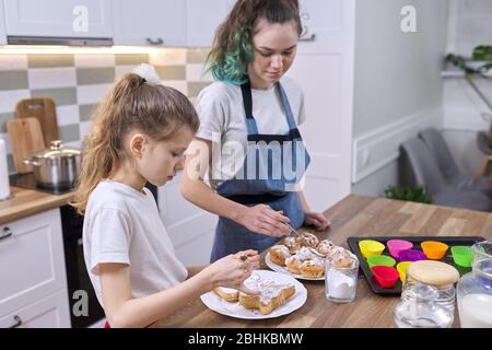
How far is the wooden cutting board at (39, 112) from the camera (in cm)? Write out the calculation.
Edges: (46, 97), (46, 146)
Real size ≈ 23.0 cm
Size in the image = 146 - 97 = 49 px
Focal length ≈ 500 px
Depth = focal length × real size / size in the image = 500 × 23.0 / 49 = 234.7 cm
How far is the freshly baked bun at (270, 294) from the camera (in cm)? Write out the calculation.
Edges: (238, 293), (287, 301)
Real size ≈ 9.8 cm
Size in the image = √((287 - 238)² + (301 - 293)²) = 50 px
Depth = focal length × real size / size in the image = 500 × 9.8 / 50 = 98.0 cm
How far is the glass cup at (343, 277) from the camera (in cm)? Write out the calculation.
Edges: (348, 252), (345, 302)
Real size ≈ 10.3 cm
Size in the image = √((348 - 345)² + (302 - 252)²) = 50 px
Depth = focal length × real size / size in the image = 500 × 10.3 / 50 = 103.0 cm
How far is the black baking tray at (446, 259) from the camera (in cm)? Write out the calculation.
Edges: (346, 239), (483, 239)
Real size ≈ 34.6 cm
Size in the image = 483 - 346 = 137 px
Depth = focal length × real size / size in the image = 500 × 34.6 / 137 = 126.3 cm
